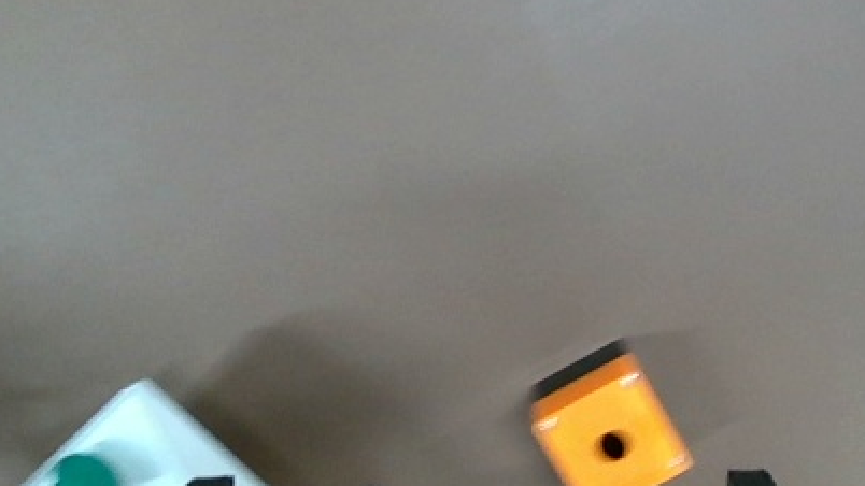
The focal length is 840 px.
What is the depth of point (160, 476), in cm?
49.7
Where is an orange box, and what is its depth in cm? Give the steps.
Pixel: (605, 431)
Endpoints: (552, 461), (659, 400)
Size in the image = √((659 − 552)² + (461 − 400)²) = 123 px
Real size ≈ 7.9 cm
Depth = focal length × real size / size in the image = 840 × 7.9 / 123 = 54.0 cm
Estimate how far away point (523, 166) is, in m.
0.563
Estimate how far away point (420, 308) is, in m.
0.578
